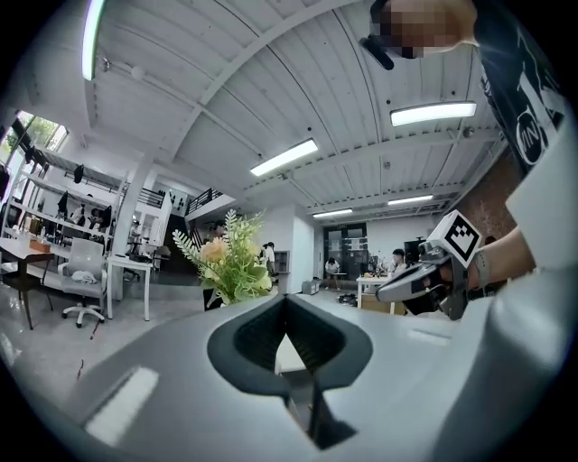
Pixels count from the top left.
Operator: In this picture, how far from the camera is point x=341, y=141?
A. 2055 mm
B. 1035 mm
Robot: A.
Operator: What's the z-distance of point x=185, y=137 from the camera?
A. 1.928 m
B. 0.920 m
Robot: A.
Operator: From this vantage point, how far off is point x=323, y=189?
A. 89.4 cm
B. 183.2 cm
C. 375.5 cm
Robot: C.
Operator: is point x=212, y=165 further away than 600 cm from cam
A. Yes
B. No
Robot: B.
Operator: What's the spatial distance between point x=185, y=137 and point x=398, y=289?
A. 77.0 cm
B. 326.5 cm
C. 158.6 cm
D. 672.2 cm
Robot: B.
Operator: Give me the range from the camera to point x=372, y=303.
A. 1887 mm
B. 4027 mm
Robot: A.
